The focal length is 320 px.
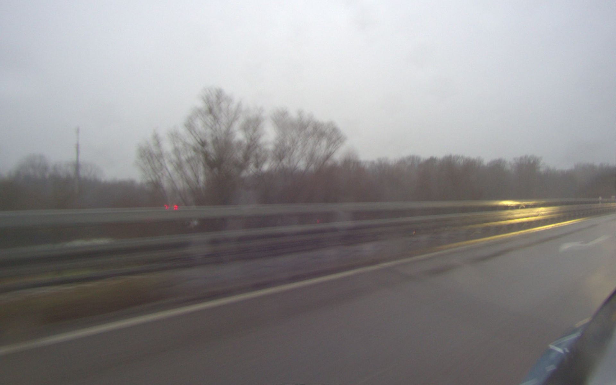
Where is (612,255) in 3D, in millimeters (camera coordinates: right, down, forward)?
(7352, 1537, 7576)

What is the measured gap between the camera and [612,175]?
61.1 metres

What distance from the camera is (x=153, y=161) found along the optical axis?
4880 centimetres

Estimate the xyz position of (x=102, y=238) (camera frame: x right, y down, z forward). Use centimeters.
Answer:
(-287, 68, 453)

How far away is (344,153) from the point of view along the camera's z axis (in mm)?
33378

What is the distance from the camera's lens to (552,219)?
17.5 meters

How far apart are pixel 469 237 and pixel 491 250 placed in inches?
75.2

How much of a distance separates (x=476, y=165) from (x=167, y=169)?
139 ft

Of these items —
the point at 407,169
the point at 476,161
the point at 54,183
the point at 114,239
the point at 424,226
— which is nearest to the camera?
the point at 114,239

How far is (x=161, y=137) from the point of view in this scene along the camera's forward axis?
153 feet

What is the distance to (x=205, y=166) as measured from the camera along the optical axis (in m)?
41.0

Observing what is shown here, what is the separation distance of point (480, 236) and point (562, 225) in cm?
791

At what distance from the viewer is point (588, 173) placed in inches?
2174

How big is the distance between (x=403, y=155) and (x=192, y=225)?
116ft

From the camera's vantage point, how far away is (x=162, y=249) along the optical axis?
39861 mm

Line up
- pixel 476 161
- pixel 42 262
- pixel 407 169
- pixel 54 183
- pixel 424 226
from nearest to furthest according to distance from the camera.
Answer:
1. pixel 424 226
2. pixel 54 183
3. pixel 476 161
4. pixel 407 169
5. pixel 42 262

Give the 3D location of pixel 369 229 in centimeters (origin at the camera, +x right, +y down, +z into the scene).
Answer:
(155, 93, 749)

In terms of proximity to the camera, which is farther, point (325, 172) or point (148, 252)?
point (148, 252)

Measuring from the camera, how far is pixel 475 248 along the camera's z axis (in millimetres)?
8575

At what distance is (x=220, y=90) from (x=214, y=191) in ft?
150

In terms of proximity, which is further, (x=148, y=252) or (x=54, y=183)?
(x=148, y=252)

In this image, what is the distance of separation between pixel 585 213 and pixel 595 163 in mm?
44852

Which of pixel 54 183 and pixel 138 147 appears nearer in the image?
pixel 54 183
